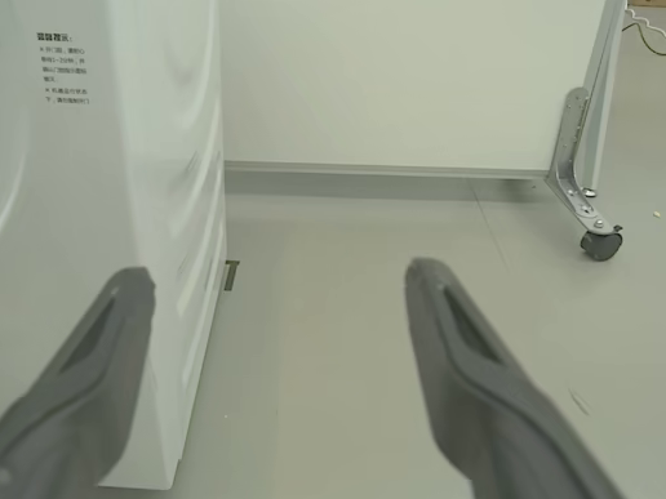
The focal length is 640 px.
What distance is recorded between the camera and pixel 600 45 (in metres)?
1.064

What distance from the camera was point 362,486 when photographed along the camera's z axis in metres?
0.685

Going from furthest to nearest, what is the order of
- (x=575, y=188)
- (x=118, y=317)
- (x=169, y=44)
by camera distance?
(x=575, y=188) > (x=169, y=44) > (x=118, y=317)

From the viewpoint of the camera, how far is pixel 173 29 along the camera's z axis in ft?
1.723

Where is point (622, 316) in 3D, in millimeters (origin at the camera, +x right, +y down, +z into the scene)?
(408, 94, 948)

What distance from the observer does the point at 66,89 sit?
15.70 inches

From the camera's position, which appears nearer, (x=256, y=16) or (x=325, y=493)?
(x=325, y=493)

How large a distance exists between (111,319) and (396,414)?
2.309 ft

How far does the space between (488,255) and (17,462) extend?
1028mm

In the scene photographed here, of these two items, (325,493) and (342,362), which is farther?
(342,362)

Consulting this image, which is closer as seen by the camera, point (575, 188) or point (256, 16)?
point (256, 16)

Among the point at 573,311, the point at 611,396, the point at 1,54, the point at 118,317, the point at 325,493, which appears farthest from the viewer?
the point at 573,311

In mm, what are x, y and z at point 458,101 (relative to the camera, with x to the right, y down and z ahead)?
(213, -250, 1092)

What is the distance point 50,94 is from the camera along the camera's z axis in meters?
0.401

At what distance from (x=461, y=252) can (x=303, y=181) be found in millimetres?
351

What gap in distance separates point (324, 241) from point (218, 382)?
350mm

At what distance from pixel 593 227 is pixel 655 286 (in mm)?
123

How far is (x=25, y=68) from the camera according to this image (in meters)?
0.392

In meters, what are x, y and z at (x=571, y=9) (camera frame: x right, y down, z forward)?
(0.378, -0.380, 1.021)

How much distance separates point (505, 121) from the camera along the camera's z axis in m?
1.118

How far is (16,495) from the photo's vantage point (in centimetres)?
7.0

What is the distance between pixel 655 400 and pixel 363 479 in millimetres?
379

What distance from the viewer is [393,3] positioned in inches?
39.14
